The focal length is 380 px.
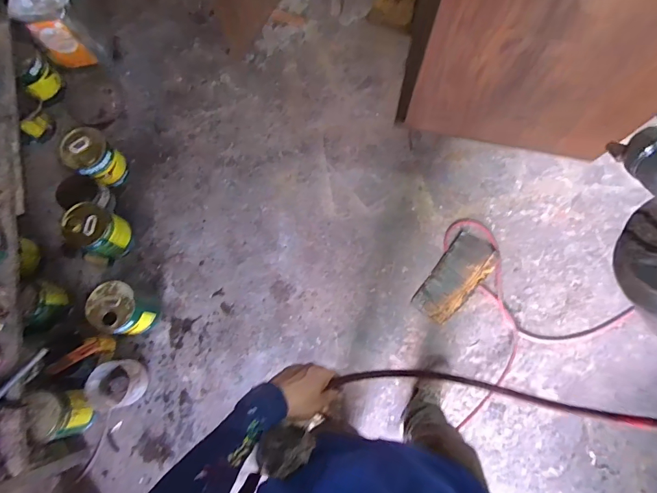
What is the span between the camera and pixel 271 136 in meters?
1.684

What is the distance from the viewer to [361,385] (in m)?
1.411

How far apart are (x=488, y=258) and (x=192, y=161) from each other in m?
1.316

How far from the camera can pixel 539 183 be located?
1604mm

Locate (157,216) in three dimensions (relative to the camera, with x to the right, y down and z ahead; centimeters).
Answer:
(-72.2, -12.5, 162.5)

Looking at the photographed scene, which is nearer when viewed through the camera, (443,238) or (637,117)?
(637,117)

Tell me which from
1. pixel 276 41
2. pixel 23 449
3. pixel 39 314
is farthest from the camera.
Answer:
pixel 276 41

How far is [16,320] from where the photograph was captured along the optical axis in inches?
48.71

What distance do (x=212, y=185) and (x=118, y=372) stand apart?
2.739 feet

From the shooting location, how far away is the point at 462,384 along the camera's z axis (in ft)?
4.644

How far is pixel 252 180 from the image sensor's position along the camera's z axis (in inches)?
65.16

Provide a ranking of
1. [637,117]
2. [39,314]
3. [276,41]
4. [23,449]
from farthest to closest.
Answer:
[276,41]
[39,314]
[23,449]
[637,117]

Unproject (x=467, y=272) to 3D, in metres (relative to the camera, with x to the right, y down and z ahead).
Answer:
(0.541, 0.100, 1.494)

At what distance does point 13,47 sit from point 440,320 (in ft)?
6.581

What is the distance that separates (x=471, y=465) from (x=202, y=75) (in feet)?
6.110

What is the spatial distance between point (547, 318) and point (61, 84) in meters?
2.368

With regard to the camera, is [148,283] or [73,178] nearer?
[73,178]

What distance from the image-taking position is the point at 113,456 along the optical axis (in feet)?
4.634

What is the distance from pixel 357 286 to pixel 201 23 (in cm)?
161.4

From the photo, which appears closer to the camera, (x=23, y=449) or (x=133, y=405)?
(x=23, y=449)

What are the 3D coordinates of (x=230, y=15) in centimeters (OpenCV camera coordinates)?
(-44.0, -103.9, 172.5)

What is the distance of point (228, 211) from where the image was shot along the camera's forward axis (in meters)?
1.634

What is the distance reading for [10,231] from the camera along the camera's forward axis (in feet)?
4.101
